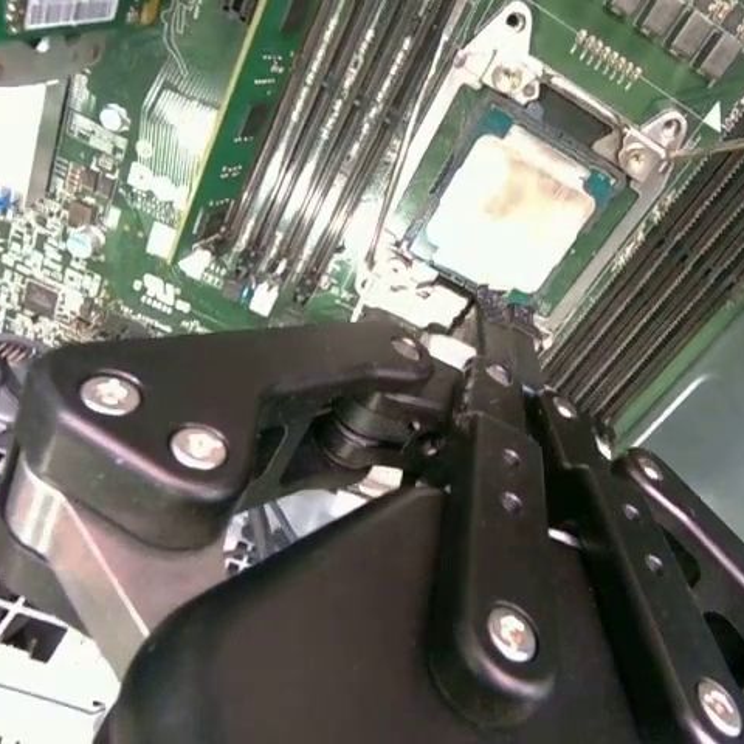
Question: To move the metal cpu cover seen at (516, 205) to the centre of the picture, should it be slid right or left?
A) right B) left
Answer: B

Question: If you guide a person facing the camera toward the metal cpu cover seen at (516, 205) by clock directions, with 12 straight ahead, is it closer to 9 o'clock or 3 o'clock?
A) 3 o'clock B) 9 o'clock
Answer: B

